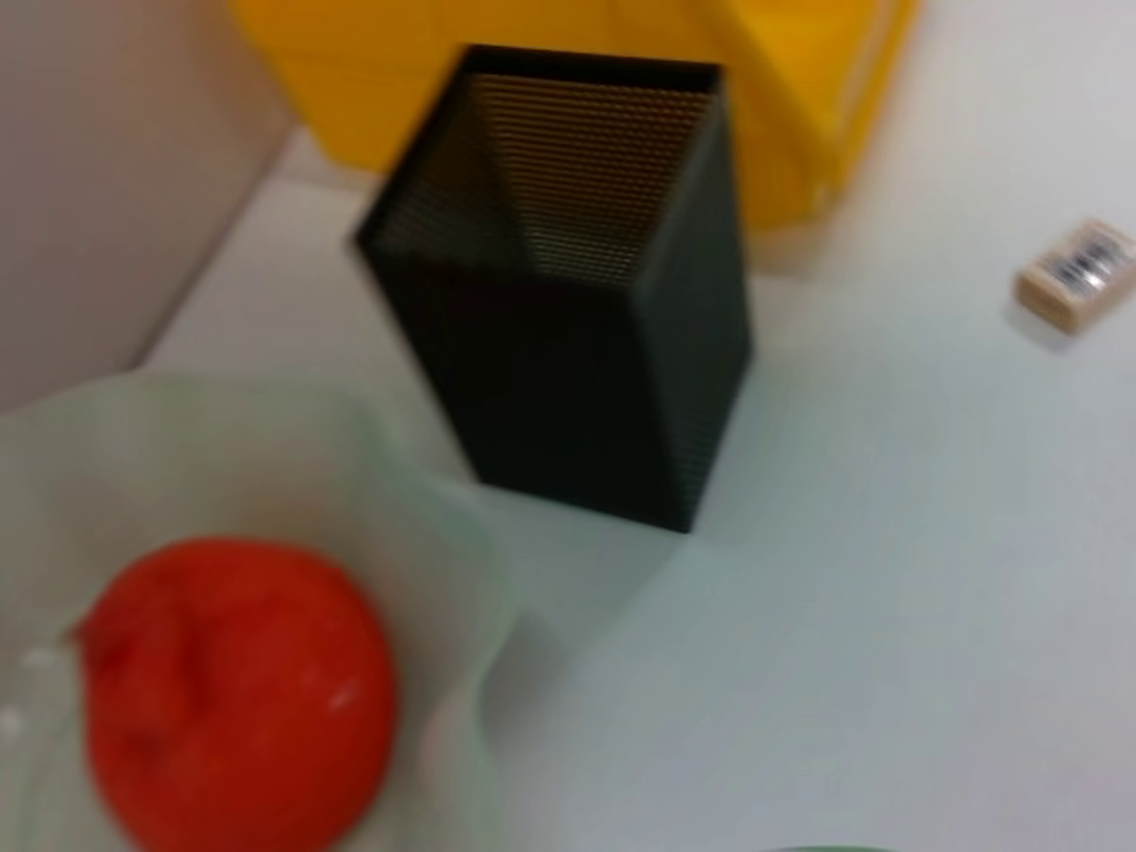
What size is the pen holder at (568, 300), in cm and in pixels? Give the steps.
Physical size ≈ 12.8 cm
Opposite edges: (537, 495), (572, 53)
Size in the image = √((572 − 537)² + (495 − 53)²) = 443 px
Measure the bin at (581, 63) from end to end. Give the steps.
Physical size ≈ 13.0 cm
Opposite edges: (537, 497), (572, 51)
Size in the image = √((572 − 537)² + (497 − 51)²) = 447 px
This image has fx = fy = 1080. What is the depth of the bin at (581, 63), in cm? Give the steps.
Distance from the camera = focal length × physical size ÷ size in the image = 1080 × 13.0 ÷ 447 = 31.4 cm
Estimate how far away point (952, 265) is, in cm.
36.1
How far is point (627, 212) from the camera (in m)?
0.312
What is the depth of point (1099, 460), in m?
0.310
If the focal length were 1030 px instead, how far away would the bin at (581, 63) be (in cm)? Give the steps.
Distance from the camera = focal length × physical size ÷ size in the image = 1030 × 13.0 ÷ 447 = 30.0 cm
